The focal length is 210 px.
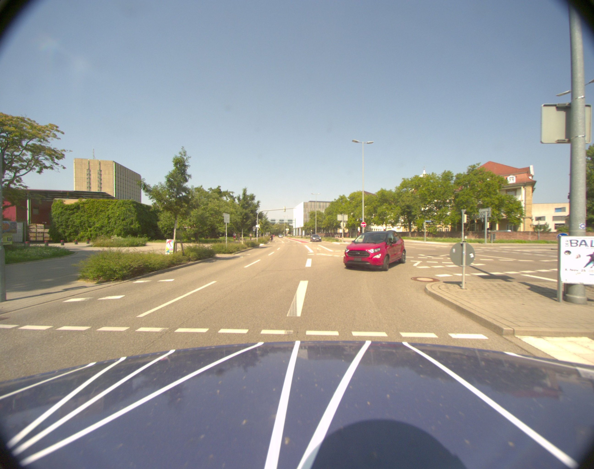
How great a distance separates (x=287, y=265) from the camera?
11125mm

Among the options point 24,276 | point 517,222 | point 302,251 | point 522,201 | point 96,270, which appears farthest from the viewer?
point 522,201

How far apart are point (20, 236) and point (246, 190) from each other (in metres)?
16.0

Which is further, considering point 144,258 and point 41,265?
point 41,265

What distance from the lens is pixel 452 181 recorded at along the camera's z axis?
183ft

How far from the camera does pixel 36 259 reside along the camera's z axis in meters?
10.7

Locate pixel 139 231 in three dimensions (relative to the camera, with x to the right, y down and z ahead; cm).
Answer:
(-2236, -77, 2948)

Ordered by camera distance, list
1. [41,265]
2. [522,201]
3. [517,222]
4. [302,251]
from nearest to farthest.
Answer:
[41,265], [302,251], [517,222], [522,201]

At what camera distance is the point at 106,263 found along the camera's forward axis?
7.63 meters

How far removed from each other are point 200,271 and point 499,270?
1319 cm

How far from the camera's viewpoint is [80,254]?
1471cm

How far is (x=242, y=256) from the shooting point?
16100mm

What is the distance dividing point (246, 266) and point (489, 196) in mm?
60672

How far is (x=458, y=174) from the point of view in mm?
54620

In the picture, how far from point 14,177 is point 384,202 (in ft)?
263

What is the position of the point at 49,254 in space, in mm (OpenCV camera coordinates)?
(-14534, 1007, 12176)

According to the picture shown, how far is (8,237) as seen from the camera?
11.6 m

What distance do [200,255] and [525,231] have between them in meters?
66.1

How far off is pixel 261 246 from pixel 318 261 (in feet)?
53.2

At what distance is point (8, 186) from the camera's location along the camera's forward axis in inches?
1105

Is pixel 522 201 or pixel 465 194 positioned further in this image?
pixel 522 201

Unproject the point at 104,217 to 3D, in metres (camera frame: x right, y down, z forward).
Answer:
(-25.97, -2.57, 27.98)

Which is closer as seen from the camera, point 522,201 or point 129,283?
point 129,283
